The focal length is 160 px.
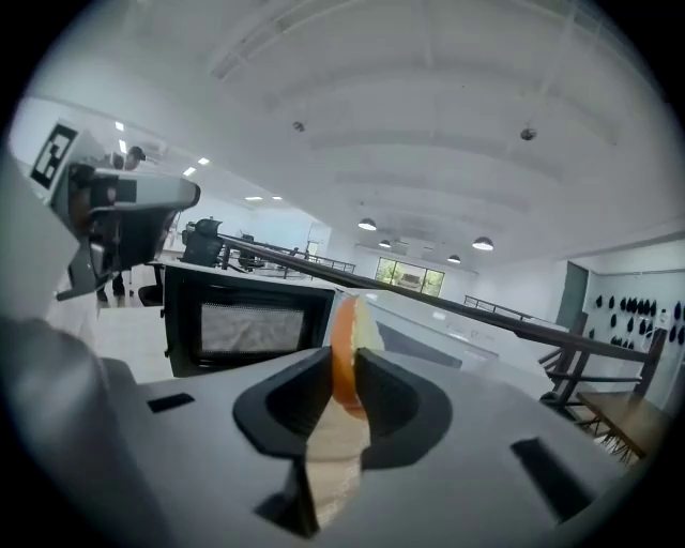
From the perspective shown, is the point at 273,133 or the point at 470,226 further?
the point at 470,226

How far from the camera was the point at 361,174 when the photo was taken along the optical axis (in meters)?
4.137

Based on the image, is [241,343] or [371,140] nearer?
[241,343]

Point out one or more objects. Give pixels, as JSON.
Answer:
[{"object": "orange food", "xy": [345, 353]}]

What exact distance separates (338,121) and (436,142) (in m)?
1.906

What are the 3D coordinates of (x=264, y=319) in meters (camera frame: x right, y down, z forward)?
(-0.170, 0.106, 0.319)

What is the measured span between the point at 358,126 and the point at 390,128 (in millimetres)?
623

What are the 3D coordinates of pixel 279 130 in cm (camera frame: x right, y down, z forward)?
(-138.2, -302.4, 269.8)

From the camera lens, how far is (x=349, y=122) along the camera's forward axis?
2.460 metres

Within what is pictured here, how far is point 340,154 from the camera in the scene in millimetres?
3490

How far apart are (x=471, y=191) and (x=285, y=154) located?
188.66 inches

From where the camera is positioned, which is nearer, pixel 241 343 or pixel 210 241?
pixel 241 343

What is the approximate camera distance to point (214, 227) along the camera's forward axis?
1236 millimetres

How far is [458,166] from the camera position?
264.7cm

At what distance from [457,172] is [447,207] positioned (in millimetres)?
1505

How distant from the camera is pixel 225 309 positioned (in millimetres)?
270

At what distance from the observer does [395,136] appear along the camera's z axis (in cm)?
254.3

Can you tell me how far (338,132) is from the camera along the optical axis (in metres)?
2.764
